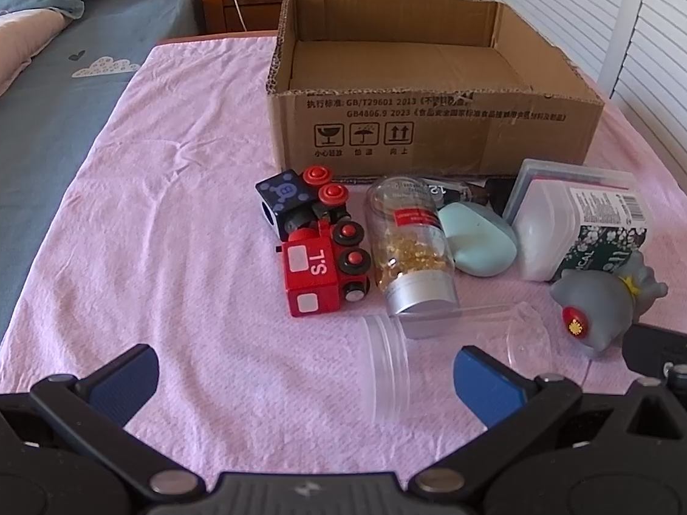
Input: Between the red toy train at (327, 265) and the silver cap at (428, 289), which one is actually smaller?
[A] the red toy train
[B] the silver cap
Output: [B] the silver cap
Input: To land on the cardboard box at (404, 109), should the red toy train move up or down on screen?
[A] up
[B] down
Output: [A] up
Input: Tell me the move, in the camera's own directions (left/right, up/down, forward/back), that brings the silver cap at (428, 289) to where the red toy train at (327, 265) is.
[A] left by 5 centimeters, then up by 1 centimeter, then forward by 3 centimeters
[B] right by 5 centimeters, then up by 1 centimeter, then forward by 3 centimeters
Output: [A] left by 5 centimeters, then up by 1 centimeter, then forward by 3 centimeters
